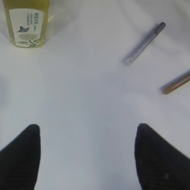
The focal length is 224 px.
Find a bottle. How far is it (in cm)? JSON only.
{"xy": [26, 12], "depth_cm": 28.7}
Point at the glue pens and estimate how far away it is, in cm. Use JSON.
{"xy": [186, 78], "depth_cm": 44.8}
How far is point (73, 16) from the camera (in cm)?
43.8
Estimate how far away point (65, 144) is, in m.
0.37
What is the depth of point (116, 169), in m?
0.38
